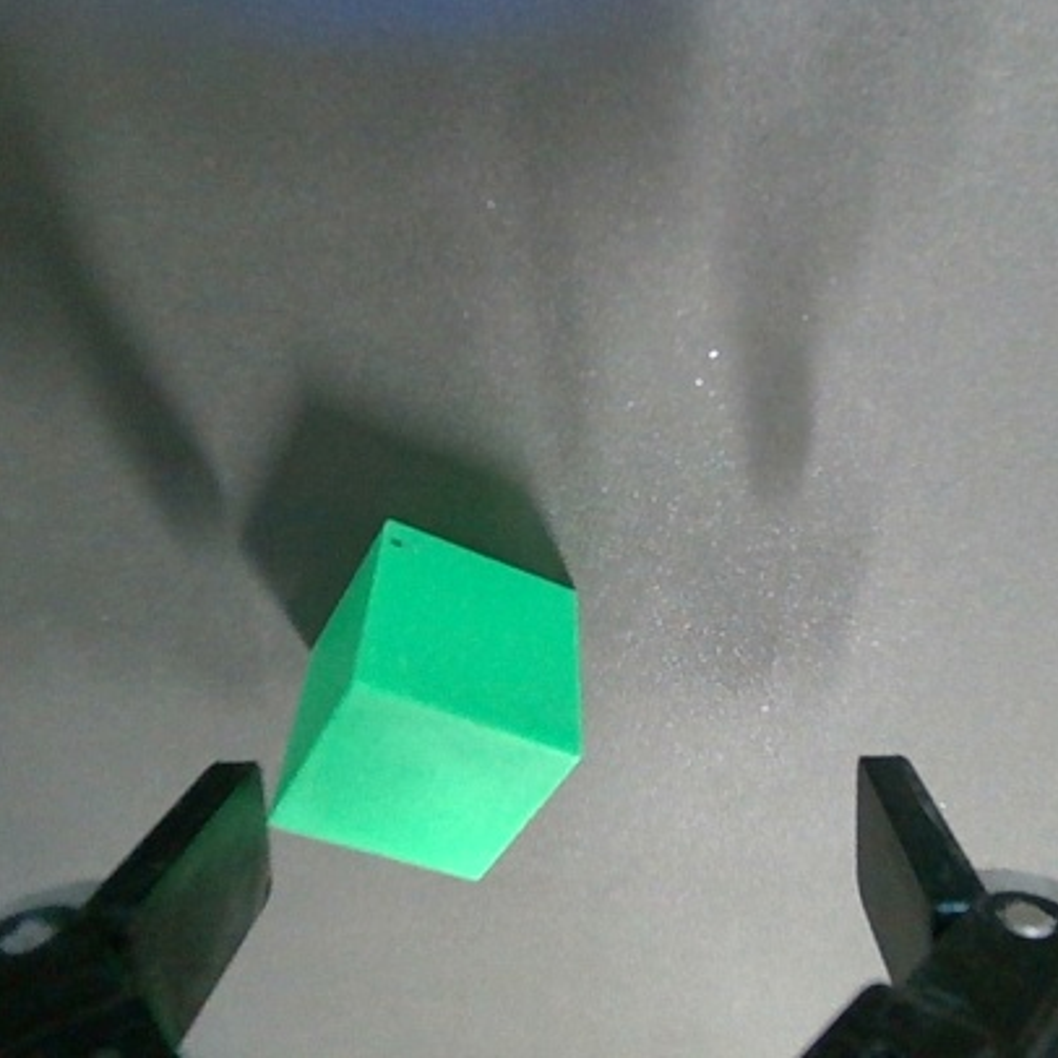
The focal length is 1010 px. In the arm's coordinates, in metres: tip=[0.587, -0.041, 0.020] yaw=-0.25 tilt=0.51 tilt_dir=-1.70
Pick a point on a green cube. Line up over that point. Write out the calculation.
Green cube: at (439, 720)
Going straight down, the gripper lands at: (561, 714)
Gap right in the picture ≈ -0.014 m
Gap up in the picture ≈ 0.040 m
Picture right, in the arm's axes = (cos(yaw), sin(yaw)) = (cos(-0.25), sin(-0.25)) = (0.969, -0.247)
Picture up, in the arm's axes = (-sin(yaw), cos(yaw)) = (0.247, 0.969)
Move = gap right × picture right + gap up × picture up = -0.014 × (0.969, -0.247) + 0.040 × (0.247, 0.969) = (-0.004, 0.042) m
Goal = tip + move = (0.587, -0.041) + (-0.004, 0.042) = (0.583, 0.001) m
Length of the move = √((-0.004)² + 0.042²) = 0.042 m
Already lined up (within 0.02 m)? 0.042 ≥ 0.02, so no
